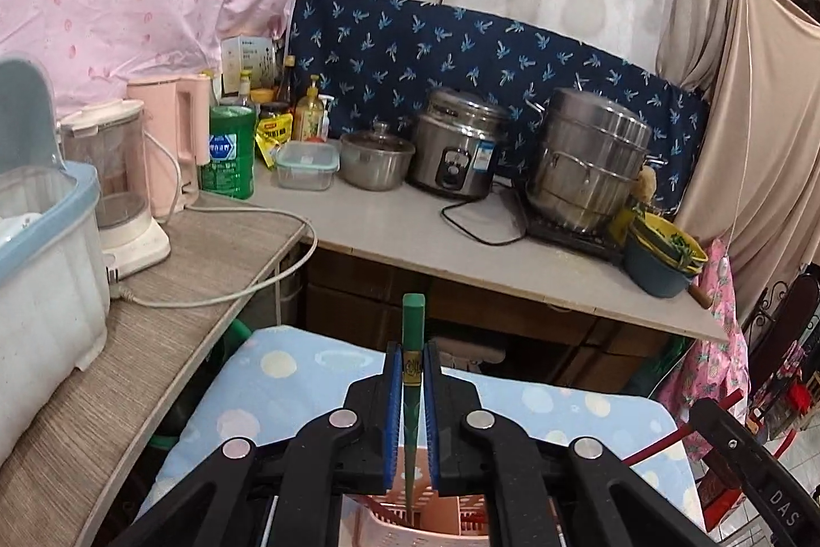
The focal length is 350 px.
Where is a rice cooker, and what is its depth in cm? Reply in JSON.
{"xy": [459, 134], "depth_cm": 78.7}
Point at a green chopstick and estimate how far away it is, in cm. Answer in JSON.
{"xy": [412, 321], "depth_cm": 11.2}
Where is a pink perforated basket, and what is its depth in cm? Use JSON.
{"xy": [450, 538], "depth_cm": 16.0}
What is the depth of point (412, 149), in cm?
83.7
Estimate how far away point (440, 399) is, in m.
0.086
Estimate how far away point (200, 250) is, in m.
0.459
